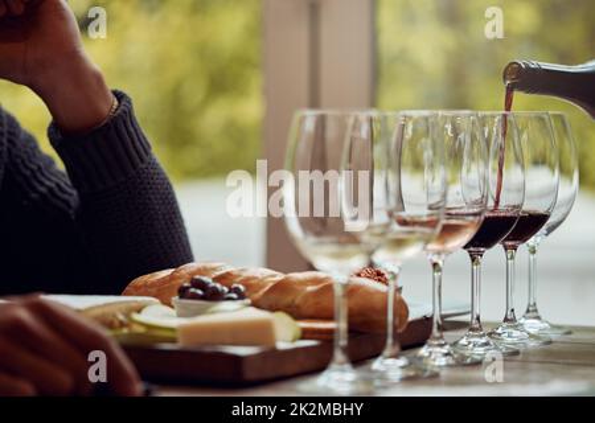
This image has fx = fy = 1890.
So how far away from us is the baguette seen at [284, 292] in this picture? approx. 6.0 feet
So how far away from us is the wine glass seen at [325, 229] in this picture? approx. 5.2 feet
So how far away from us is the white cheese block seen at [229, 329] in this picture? approx. 5.4 feet
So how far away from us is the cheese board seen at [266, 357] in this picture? approx. 5.3 feet
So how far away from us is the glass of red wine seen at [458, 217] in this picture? approx. 5.7 feet
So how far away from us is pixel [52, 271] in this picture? approx. 8.6 feet
